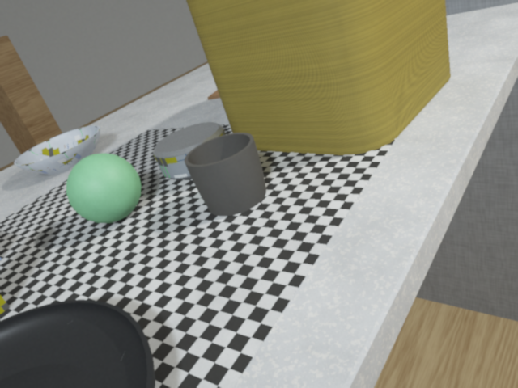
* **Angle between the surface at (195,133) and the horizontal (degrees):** 0°
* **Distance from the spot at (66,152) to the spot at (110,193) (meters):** 0.259 meters
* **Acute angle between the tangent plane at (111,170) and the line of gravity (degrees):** 38°
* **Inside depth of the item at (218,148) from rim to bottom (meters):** 0.049 meters
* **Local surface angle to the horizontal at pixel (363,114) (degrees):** 90°
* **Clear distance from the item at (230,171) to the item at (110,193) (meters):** 0.065 meters
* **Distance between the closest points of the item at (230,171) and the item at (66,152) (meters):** 0.299 meters
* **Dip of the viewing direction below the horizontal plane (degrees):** 27°
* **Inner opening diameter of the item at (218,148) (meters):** 0.056 meters
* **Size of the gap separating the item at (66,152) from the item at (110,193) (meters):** 0.190 meters
